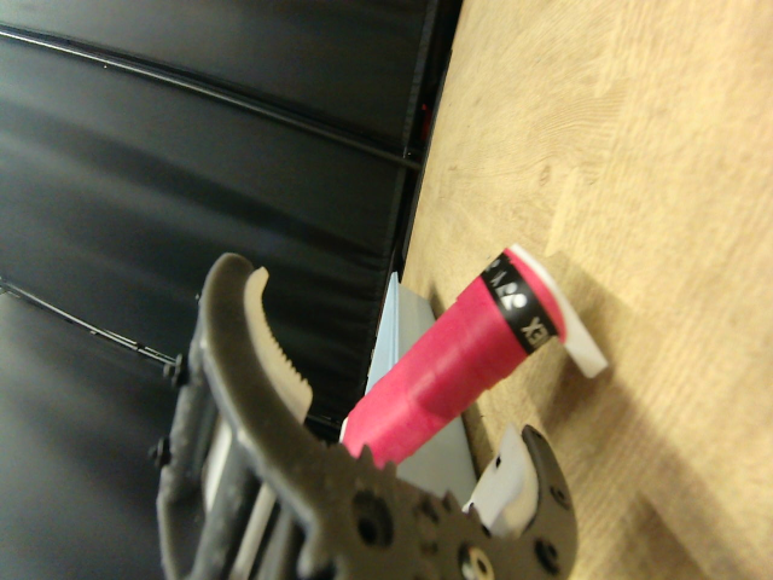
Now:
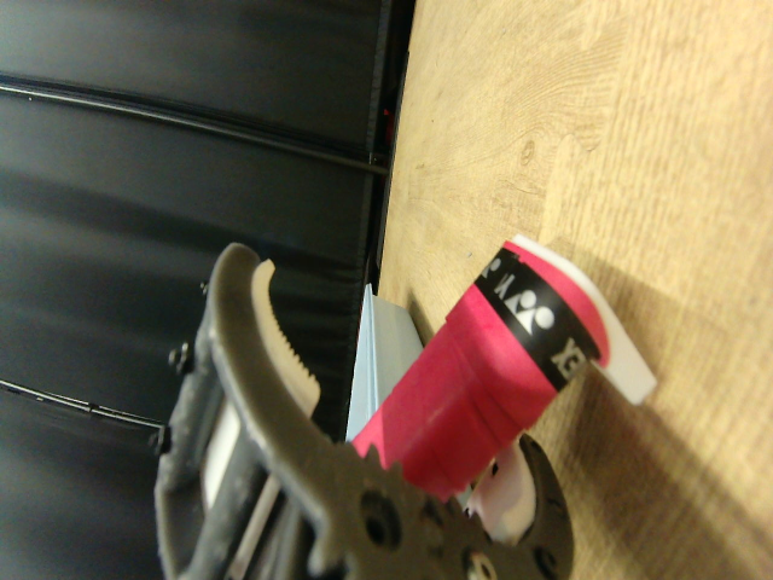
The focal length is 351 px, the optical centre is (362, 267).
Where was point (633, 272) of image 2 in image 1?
[606, 284]
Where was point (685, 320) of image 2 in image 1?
[635, 323]
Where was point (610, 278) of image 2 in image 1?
[590, 288]
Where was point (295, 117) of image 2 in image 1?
[336, 109]
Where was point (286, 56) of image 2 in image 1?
[332, 49]
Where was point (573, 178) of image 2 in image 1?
[575, 204]
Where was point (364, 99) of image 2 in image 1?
[403, 95]
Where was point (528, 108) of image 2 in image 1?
[549, 136]
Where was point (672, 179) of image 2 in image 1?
[641, 217]
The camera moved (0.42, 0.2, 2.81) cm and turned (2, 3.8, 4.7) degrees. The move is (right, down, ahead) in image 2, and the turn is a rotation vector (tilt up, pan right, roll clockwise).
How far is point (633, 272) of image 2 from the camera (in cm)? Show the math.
Match in image 1: (606, 284)
Lens distortion: small
Without the rotation = (606, 284) rotated by (-2, -3.8, -4.7) degrees = (574, 277)
Parallax in x = 574 - 633 = -59 px
Pixels from centre = 574 - 362 = 212 px
Depth = (focal length × move right - pixels from centre × move ahead) / parallax = (351 × 0.42 - 212 × 2.81) / (-59) = (147.42 - 595.72) / (-59) = -448.3 / (-59) = 7.6 cm
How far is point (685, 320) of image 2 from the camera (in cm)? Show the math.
Match in image 1: (635, 323)
Lens distortion: small
Without the rotation = (635, 323) rotated by (-2, -3.8, -4.7) degrees = (605, 312)
Parallax in x = 605 - 685 = -80 px
Pixels from centre = 605 - 362 = 243 px
Depth = (focal length × move right - pixels from centre × move ahead) / parallax = (351 × 0.42 - 243 × 2.81) / (-80) = (147.42 - 682.83) / (-80) = -535.41 / (-80) = 6.7 cm
